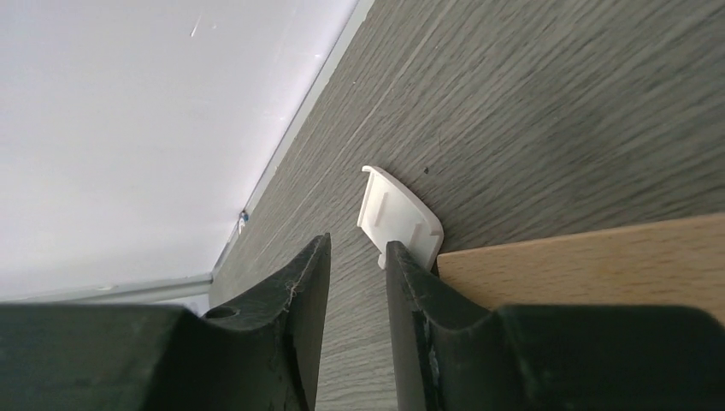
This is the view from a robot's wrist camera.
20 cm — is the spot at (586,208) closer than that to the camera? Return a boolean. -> True
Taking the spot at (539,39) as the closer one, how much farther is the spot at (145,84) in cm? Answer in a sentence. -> Behind the spot at (539,39), at a greater camera distance, sits the spot at (145,84), by 12.4 cm.
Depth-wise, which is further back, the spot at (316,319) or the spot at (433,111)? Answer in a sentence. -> Between the spot at (316,319) and the spot at (433,111), the more distant from the lens is the spot at (433,111).
